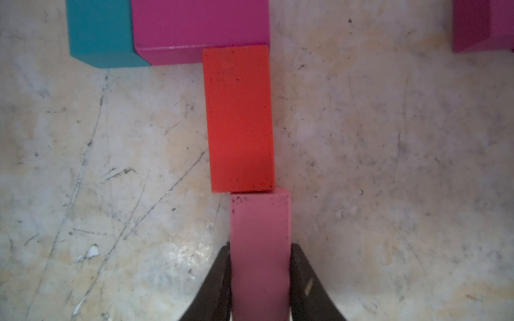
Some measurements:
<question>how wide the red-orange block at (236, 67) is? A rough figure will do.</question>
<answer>Probably around 3 centimeters.</answer>
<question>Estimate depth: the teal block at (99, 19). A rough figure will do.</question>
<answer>Looks like 8 centimeters.</answer>
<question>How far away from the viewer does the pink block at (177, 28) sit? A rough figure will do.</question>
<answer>Looks like 8 centimeters.</answer>
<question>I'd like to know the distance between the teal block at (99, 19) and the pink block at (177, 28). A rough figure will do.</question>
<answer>My estimate is 4 centimeters.</answer>
